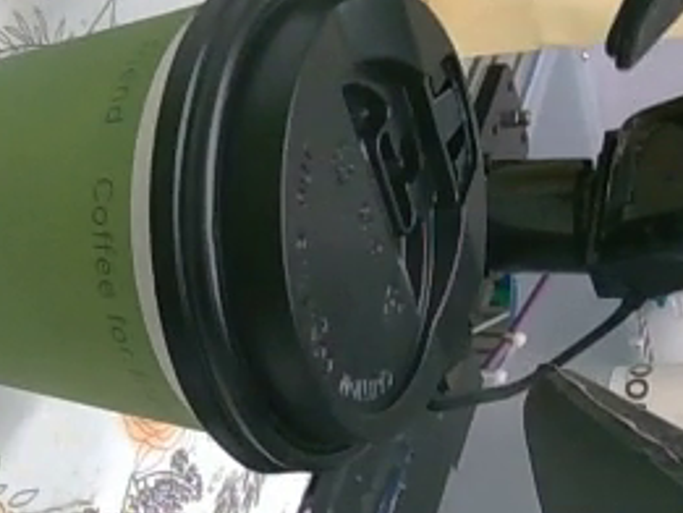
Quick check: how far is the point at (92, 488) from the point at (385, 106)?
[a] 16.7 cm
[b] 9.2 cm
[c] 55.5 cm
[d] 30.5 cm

a

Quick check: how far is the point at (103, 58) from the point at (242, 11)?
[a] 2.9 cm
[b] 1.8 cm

a

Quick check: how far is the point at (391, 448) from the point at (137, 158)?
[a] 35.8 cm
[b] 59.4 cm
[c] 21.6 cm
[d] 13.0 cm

a

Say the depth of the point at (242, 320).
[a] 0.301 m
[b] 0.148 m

b

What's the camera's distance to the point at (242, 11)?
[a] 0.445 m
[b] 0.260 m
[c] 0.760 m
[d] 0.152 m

d

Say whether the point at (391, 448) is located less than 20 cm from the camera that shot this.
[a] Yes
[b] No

b

